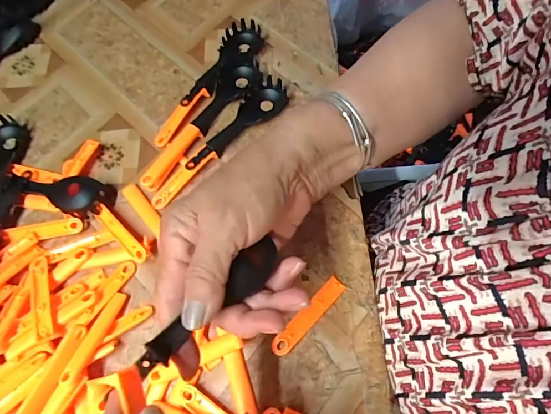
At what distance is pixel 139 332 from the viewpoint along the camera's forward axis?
1.036 ft

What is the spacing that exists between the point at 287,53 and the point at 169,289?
1.028 feet

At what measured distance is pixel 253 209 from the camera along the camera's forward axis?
0.216 m

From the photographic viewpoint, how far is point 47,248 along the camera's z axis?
347 millimetres

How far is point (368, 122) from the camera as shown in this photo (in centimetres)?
27.1

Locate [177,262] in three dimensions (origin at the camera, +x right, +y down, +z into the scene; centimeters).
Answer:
(-5.6, 3.2, 22.3)

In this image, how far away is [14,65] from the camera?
0.448 meters

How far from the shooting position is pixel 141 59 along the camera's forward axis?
1.439ft

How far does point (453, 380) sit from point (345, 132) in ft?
0.550

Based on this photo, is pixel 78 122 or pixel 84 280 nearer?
pixel 84 280

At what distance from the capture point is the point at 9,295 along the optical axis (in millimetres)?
323

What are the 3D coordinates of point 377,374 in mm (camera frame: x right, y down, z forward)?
(77, 127, 292)

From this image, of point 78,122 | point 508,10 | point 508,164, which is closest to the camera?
point 508,164

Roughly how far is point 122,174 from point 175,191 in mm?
60

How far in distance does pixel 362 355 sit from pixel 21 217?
1.083ft

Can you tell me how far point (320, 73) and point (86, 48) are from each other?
0.274 m

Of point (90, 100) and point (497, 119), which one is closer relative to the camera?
point (497, 119)

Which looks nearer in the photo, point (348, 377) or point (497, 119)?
point (497, 119)

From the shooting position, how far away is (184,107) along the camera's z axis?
1.276 feet

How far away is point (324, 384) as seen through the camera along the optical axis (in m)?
0.291

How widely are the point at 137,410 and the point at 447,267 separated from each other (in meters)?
0.184

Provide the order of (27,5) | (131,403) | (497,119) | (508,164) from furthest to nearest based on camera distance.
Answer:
1. (27,5)
2. (497,119)
3. (508,164)
4. (131,403)

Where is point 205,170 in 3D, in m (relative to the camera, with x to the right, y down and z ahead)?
(-0.067, -0.035, 0.374)
